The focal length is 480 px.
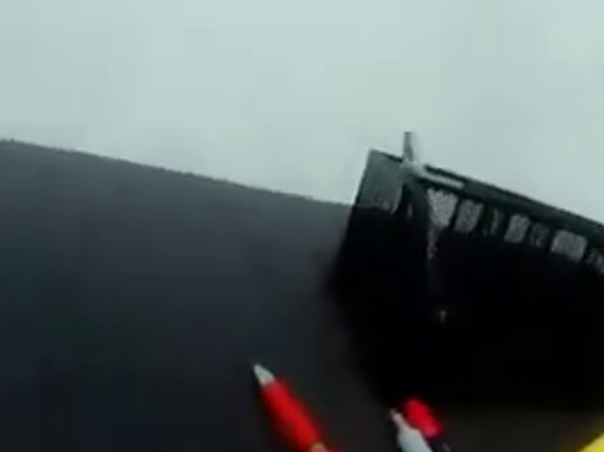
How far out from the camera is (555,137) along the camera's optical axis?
2.053 feet

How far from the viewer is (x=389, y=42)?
55.3 cm

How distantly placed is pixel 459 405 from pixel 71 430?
0.18 metres

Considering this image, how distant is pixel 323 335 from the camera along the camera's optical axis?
0.848 ft

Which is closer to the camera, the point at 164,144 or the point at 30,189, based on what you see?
the point at 30,189

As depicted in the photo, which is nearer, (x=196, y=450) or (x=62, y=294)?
(x=196, y=450)

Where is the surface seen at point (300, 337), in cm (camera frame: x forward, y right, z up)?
(25.0, -0.1, -5.9)

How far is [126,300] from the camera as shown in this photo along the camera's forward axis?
24.0cm

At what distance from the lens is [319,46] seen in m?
0.54

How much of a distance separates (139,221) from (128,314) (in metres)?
0.14

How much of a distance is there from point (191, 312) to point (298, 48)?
389 millimetres

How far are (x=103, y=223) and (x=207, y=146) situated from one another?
9.56 inches

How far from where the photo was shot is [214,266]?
1.028ft

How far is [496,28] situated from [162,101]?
0.43 meters

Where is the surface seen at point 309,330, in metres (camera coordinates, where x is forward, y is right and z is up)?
(0.259, 0.004, -0.057)

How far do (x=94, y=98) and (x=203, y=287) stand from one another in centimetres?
35.4

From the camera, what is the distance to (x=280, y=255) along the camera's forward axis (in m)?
0.36

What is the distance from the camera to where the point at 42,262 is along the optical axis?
9.94 inches

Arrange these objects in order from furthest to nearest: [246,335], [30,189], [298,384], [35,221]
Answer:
1. [30,189]
2. [35,221]
3. [246,335]
4. [298,384]

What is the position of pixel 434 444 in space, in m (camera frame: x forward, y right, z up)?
(0.176, 0.053, -0.089)

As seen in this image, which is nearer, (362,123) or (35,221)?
(35,221)

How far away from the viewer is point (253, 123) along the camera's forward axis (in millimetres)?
558

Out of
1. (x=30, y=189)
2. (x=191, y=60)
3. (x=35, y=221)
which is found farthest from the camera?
(x=191, y=60)
